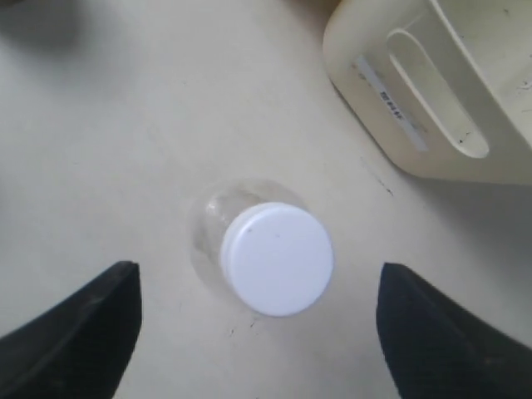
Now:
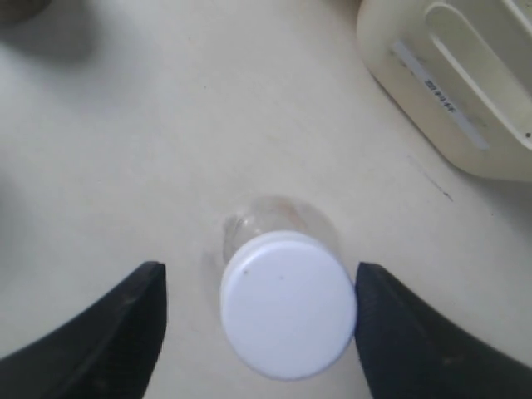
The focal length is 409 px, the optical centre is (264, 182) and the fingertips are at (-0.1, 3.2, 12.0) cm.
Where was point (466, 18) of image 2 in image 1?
[421, 45]
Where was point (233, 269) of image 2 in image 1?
[238, 229]
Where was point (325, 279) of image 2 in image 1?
[311, 237]
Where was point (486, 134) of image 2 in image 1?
[426, 138]
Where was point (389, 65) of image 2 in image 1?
[350, 76]
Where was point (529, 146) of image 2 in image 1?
[461, 150]
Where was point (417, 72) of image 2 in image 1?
[374, 84]
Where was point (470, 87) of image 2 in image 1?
[418, 99]
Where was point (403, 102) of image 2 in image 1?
[358, 109]
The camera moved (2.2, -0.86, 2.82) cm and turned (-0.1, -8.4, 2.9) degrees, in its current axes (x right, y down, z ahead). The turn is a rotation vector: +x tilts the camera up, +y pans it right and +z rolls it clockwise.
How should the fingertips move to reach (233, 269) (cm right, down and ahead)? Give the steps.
In image 1: (238, 229)
Lens distortion: small
Without the rotation = (238, 229) rotated by (0.1, 8.4, -2.9) degrees = (300, 228)
Parallax in x = 300 - 233 = 67 px
Pixels from centre = 300 - 264 = 36 px
Depth = (focal length * move right - pixels from centre * move ahead) / parallax = (409 * 2.2 - 36 * 2.82) / 67 = (899.8 - 101.52) / 67 = 798.28 / 67 = 11.9 cm
Right of the camera = (x - centre x) * depth / focal length = (233 - 264) * 11.9 / 409 = -0.9 cm
Down from the camera = (y - centre y) * depth / focal length = (269 - 182) * 11.9 / 409 = 2.5 cm
Offset = (right, down, depth) - fingertips = (-0.9, 2.5, 11.9) - (-0.1, 3.2, 12.0) = (-0.8, -0.7, -0.1) cm
Between the fingers? yes
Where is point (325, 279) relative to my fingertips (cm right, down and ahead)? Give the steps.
In image 1: (311, 237)
Lens distortion: small
Without the rotation = (311, 237) rotated by (0.1, 8.4, -2.9) degrees = (376, 234)
Parallax in x = 376 - 325 = 51 px
Pixels from centre = 376 - 264 = 112 px
Depth = (focal length * move right - pixels from centre * move ahead) / parallax = (409 * 2.2 - 112 * 2.82) / 51 = (899.8 - 315.84) / 51 = 583.96 / 51 = 11.5 cm
Right of the camera = (x - centre x) * depth / focal length = (325 - 264) * 11.5 / 409 = 1.7 cm
Down from the camera = (y - centre y) * depth / focal length = (279 - 182) * 11.5 / 409 = 2.7 cm
Offset = (right, down, depth) - fingertips = (1.7, 2.7, 11.5) - (-0.1, 3.2, 12.0) = (1.8, -0.5, -0.5) cm
Between the fingers? yes
